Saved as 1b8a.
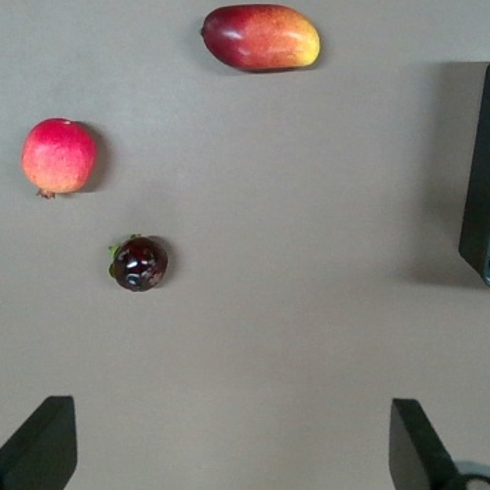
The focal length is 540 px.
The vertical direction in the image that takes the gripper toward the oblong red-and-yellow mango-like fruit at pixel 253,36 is up.
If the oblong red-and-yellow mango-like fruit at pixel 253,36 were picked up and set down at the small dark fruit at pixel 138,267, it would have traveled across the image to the left.
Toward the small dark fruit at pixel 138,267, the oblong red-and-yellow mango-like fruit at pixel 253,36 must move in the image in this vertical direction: down.
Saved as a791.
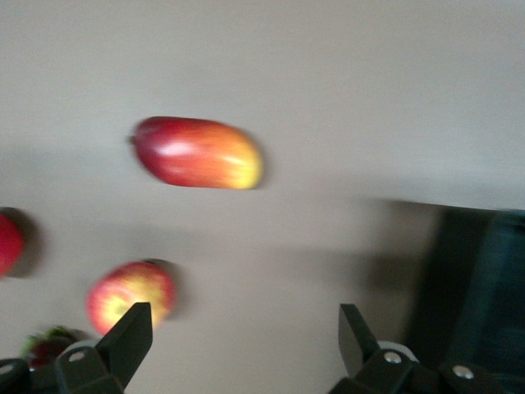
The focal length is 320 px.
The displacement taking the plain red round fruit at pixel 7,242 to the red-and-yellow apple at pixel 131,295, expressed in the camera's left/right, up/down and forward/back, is 138 mm to the right, 45 mm down and 29 mm back.
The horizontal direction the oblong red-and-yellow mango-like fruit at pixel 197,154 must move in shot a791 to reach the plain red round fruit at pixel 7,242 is left.
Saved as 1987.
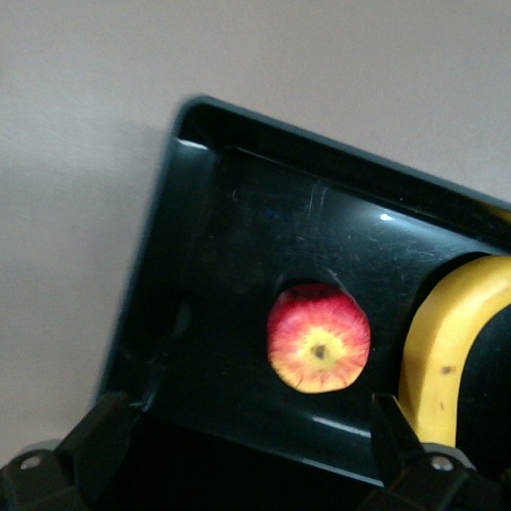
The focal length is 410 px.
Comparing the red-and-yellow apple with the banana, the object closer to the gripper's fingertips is the red-and-yellow apple.
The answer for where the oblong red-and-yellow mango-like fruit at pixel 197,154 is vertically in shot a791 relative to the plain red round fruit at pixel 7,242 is up.
